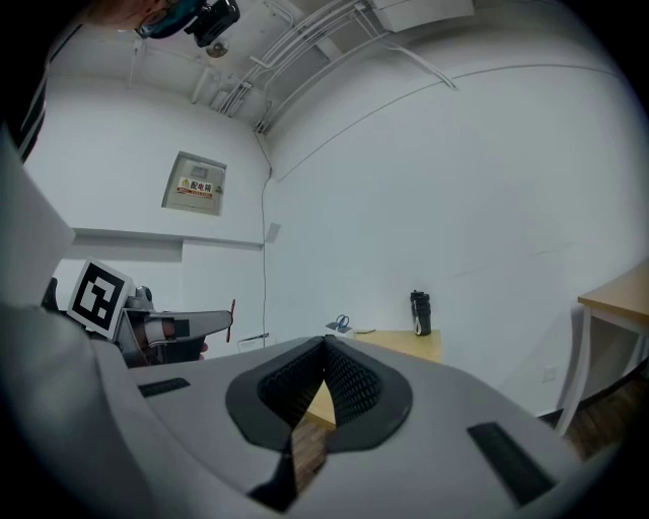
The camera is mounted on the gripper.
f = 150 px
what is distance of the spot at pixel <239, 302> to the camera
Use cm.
Roughly 108.0 centimeters.

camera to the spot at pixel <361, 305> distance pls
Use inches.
Maybe 32.9 inches.

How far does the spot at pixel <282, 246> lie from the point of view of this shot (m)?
Somewhere near 1.284 meters.

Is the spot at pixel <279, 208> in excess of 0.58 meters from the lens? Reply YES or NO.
YES

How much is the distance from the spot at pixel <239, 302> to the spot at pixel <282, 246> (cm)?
The distance is about 57.1 centimeters.

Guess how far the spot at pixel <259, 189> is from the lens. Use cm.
The spot at pixel <259, 189> sits about 133.9 centimeters away.

